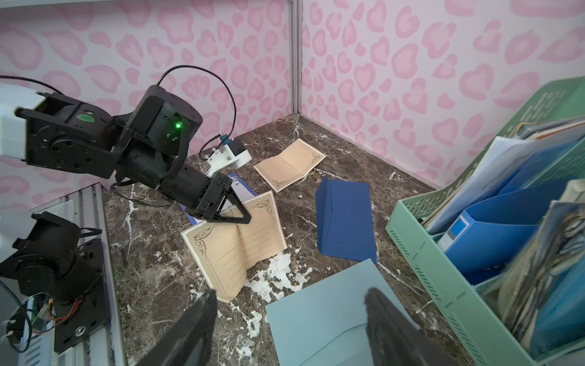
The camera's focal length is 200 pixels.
Q: lateral offset of the green file organizer at [494, 348] from the end effector's fingertips. Tell me briefly.
A: 26.7 cm right, roughly.
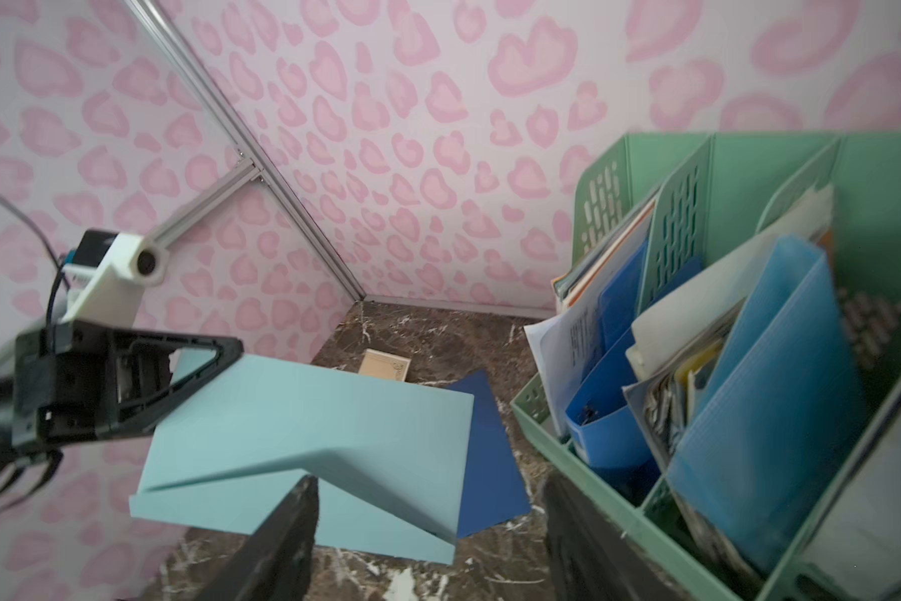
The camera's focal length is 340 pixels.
Q: lateral offset of the mint-green perforated plastic file rack at [762, 168] from the end effector's fingertips. Tell me briefly.
A: 28.7 cm right, roughly.
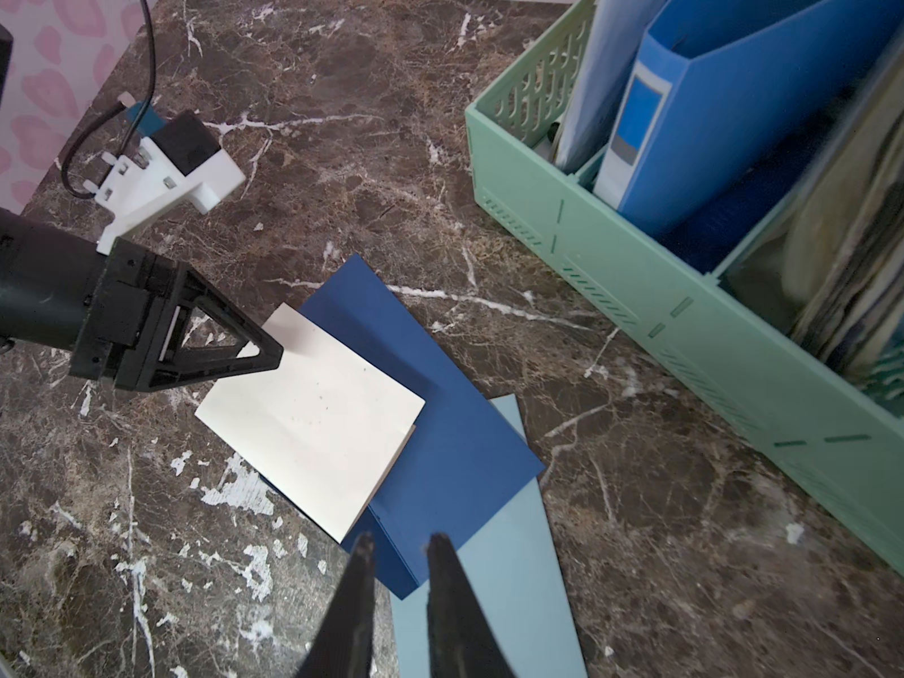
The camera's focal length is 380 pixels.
Q: lateral offset of the mint-green perforated plastic file rack at [833, 441] from the end effector's fingertips. Tell me briefly.
A: 19.8 cm right, roughly.
